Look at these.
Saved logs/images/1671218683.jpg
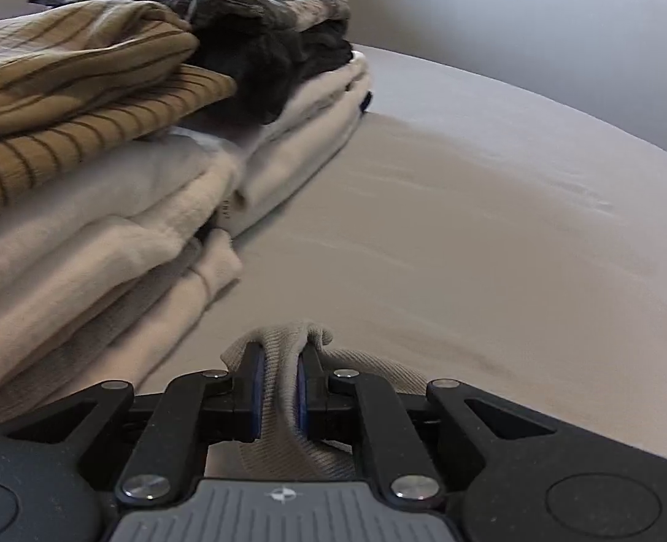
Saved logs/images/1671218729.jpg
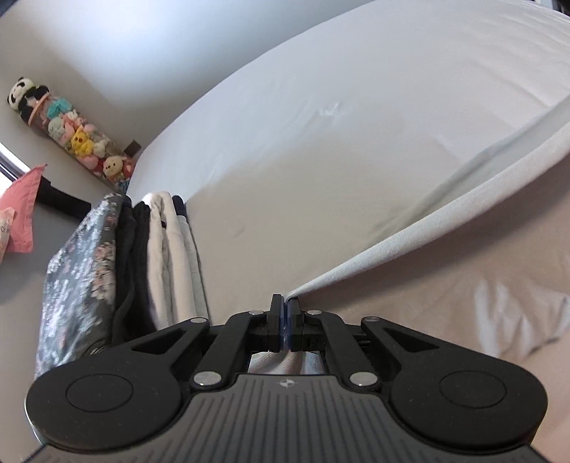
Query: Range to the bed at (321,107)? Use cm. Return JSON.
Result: {"value_cm": 43.3}
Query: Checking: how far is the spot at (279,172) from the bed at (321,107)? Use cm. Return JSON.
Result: {"value_cm": 15.7}
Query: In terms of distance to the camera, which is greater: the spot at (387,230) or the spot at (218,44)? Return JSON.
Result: {"value": "spot at (218,44)"}
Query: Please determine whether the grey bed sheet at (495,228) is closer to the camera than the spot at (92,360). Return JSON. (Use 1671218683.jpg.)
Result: {"value": false}
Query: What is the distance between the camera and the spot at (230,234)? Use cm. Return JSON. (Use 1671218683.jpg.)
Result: {"value_cm": 31.1}
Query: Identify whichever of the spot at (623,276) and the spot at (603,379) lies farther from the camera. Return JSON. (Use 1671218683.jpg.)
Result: {"value": "spot at (623,276)"}
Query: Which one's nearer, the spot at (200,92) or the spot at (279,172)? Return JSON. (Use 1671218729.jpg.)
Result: {"value": "spot at (279,172)"}
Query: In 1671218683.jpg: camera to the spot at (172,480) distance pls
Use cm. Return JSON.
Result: {"value_cm": 6.2}
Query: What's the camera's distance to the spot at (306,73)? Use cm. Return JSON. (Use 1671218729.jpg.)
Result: {"value_cm": 53.7}
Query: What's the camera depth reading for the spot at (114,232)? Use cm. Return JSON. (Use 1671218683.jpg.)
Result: {"value_cm": 17.4}
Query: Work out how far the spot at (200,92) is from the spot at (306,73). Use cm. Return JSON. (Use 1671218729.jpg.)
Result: {"value_cm": 129.5}
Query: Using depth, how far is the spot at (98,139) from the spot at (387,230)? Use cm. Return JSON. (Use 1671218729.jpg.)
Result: {"value_cm": 188.0}
